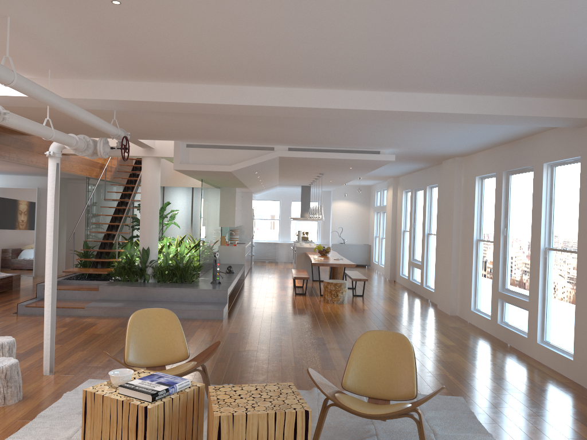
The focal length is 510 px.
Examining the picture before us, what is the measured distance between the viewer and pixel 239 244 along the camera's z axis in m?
13.5

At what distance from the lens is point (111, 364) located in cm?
531

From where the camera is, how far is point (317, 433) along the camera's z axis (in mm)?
3496

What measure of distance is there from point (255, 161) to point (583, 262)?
4.62 meters

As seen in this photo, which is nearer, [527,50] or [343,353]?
[527,50]

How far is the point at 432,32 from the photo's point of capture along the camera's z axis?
319 cm

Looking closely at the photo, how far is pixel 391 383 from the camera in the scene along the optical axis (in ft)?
12.4

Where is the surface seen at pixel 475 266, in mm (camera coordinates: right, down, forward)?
(2894, 743, 8083)

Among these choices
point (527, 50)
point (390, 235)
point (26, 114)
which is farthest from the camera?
point (390, 235)

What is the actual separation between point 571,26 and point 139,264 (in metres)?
7.63

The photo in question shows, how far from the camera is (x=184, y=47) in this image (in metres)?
3.64

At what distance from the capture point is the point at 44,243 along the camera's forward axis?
12041 mm

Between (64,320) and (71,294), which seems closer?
(64,320)

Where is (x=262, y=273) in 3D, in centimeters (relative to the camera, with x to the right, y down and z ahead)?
(-86, 148, 1399)

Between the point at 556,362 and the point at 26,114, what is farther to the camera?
the point at 26,114

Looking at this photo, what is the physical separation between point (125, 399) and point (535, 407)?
3501 millimetres

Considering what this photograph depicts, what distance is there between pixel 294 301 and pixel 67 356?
4.78 meters

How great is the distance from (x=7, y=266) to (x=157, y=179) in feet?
18.0

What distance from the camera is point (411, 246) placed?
38.8ft

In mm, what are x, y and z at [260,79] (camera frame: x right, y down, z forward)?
(-289, -1227, 4450)

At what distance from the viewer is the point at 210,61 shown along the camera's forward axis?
396 cm

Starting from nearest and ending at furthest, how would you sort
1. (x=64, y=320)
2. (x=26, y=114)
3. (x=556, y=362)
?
(x=556, y=362)
(x=26, y=114)
(x=64, y=320)

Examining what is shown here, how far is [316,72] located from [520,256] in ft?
13.5
